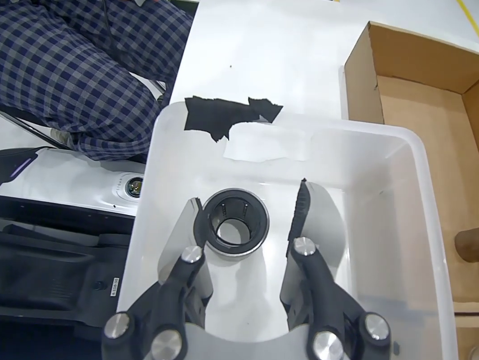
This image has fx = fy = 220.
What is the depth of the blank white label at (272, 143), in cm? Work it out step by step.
Actual size ≈ 6.7 cm
Edge pixels: (229, 140), (307, 146)
Size in pixels = √((307 − 229)² + (146 − 140)²) = 78 px
Distance = focal length × actual size / size in pixels = 220 × 6.7 / 78 = 18.9 cm
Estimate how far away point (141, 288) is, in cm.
11.6
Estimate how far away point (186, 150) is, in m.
0.193
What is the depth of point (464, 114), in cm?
30.4
